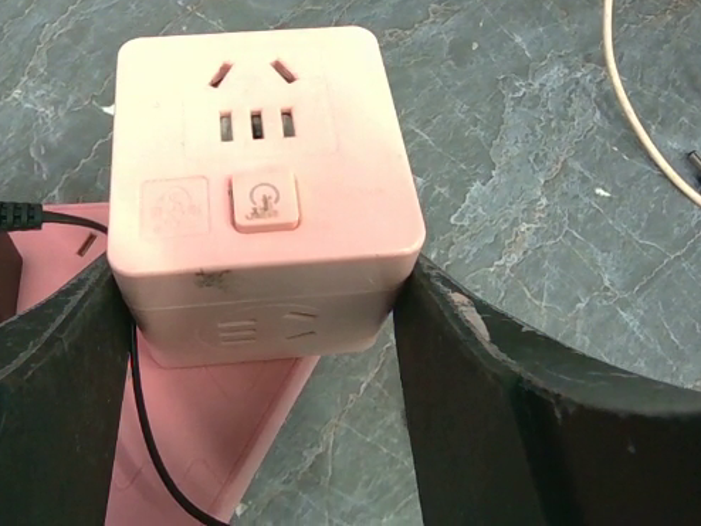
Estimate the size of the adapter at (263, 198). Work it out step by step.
True span ~ 7.5 cm
Endpoints: (254, 33), (273, 357)
Apparent span = sqrt((273 - 254)**2 + (357 - 33)**2) = 325 px
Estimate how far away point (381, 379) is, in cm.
19.7
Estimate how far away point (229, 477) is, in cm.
14.9
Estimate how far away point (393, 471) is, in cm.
18.8
